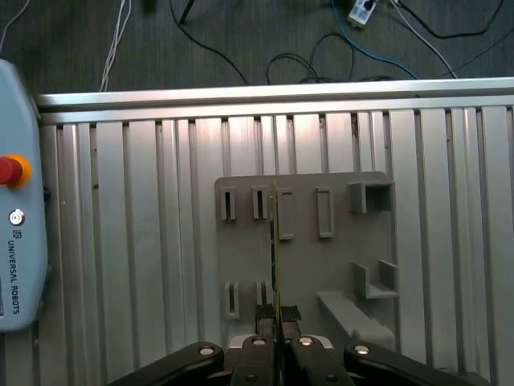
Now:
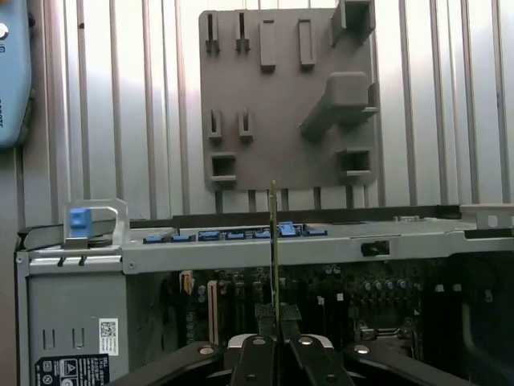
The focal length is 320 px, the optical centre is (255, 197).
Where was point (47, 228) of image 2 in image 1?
out of view
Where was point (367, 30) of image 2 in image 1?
[387, 206]
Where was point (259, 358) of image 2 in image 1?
on the gripper
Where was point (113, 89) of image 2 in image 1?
[129, 252]
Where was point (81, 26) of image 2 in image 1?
[95, 186]
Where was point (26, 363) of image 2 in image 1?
out of view
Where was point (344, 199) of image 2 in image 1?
hidden
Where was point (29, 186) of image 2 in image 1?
[44, 351]
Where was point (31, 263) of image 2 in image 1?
out of view
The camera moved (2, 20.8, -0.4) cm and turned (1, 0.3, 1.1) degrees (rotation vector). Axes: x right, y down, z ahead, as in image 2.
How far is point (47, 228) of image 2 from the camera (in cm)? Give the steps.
In image 1: out of view, so can't triangulate
Depth by eye ≈ 23.7 cm
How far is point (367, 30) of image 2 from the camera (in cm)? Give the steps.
In image 1: (387, 206)
Lens distortion: small
Without the rotation = (387, 206) rotated by (-1, -0.3, -1.1) degrees = (385, 209)
Shift in y = 209 - 30 = 179 px
Pixels from centre = 209 - 197 = 12 px
Depth = (focal length · move down - pixels from centre · move ahead) / shift = (320 · 20.8 - 12 · (-0.4)) / 179 = (6656 - (-4.8)) / 179 = 6660.8 / 179 = 37.2 cm
